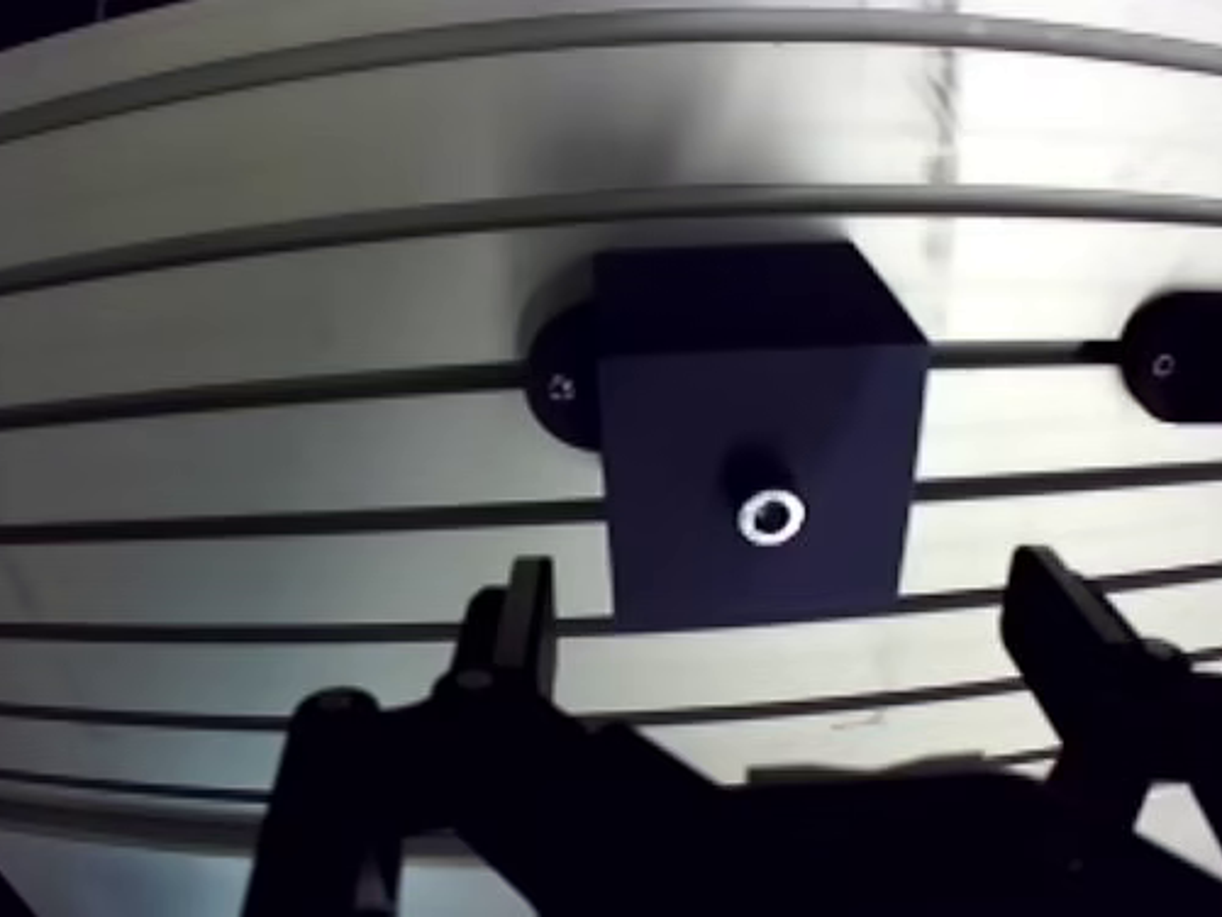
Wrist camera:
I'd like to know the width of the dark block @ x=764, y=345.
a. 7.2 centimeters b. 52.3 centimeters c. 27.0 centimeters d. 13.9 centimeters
a
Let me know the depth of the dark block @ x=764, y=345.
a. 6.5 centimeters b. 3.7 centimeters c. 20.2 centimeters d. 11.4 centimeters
c
